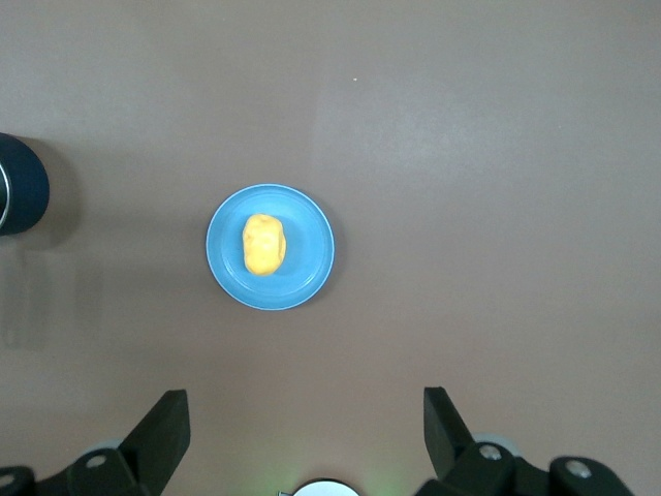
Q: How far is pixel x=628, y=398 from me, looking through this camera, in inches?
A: 26.7in
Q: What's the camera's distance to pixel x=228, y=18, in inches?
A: 22.9in
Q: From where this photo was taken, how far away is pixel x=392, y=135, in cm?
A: 60.7cm
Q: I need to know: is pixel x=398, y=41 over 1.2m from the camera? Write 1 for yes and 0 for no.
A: 0
